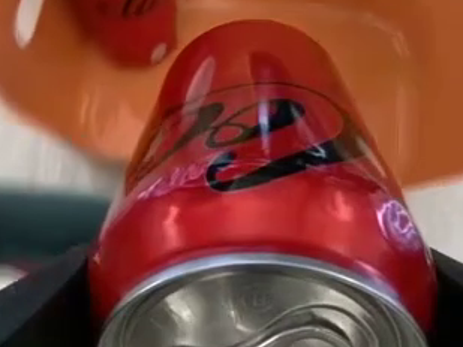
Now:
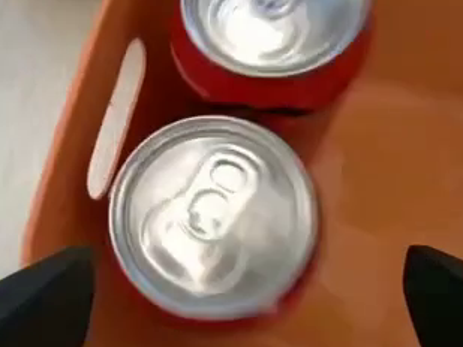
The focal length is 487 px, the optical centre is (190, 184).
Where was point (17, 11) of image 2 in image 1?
out of view
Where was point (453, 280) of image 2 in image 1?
on the gripper
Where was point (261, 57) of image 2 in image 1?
out of view
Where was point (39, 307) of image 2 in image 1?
on the gripper
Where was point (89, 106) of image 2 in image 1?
out of view
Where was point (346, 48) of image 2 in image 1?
out of view
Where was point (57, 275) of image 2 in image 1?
on the gripper
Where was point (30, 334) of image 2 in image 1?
on the gripper
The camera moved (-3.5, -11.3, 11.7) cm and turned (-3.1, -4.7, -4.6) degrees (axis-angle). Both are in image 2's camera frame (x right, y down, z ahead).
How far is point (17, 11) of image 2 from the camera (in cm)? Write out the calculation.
Same point in image 1: out of view, so can't triangulate
Estimated depth ≈ 30.2 cm
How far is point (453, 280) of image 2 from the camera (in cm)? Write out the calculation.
Same point in image 1: it moves with the camera, so can't triangulate
Estimated depth ≈ 8.5 cm
